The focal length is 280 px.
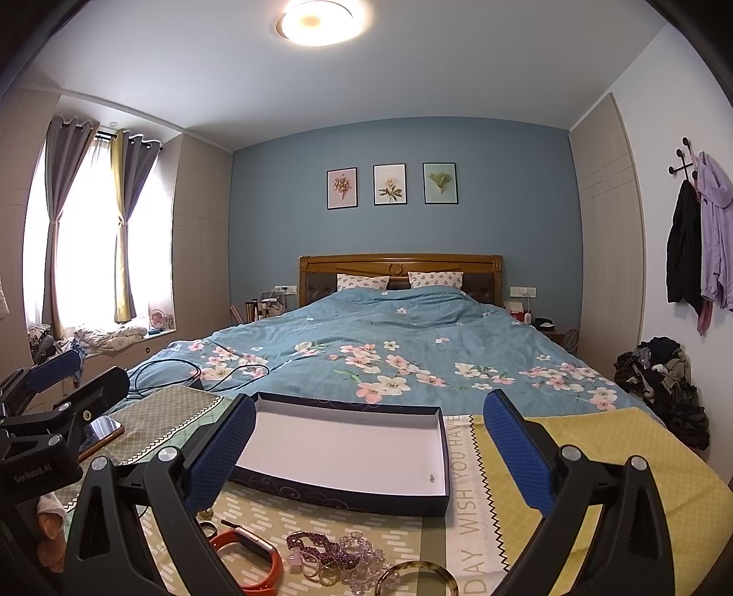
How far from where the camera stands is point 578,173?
1827 mm

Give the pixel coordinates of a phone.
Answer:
(103,431)

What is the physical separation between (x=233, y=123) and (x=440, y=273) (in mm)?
2380

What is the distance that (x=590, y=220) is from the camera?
70.23 inches

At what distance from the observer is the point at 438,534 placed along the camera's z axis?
19.4 cm

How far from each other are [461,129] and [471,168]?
42.5cm

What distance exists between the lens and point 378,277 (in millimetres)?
2347

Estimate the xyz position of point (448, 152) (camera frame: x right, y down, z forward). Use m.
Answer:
(0.728, -1.487, 2.157)

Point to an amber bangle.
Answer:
(417, 575)

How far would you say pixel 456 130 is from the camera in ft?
6.89

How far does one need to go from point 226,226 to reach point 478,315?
2679 millimetres

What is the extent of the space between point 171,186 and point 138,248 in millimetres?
645

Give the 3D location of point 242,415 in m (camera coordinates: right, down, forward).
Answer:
(-0.047, 0.036, 0.093)

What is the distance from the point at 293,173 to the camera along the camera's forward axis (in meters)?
2.51

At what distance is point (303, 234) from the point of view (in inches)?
101.53

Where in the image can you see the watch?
[257, 556]

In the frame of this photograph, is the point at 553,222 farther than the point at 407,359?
Yes

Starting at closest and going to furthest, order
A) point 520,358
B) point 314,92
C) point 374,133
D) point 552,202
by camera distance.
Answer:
point 520,358, point 314,92, point 552,202, point 374,133

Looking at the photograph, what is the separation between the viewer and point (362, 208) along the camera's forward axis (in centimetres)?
241.5
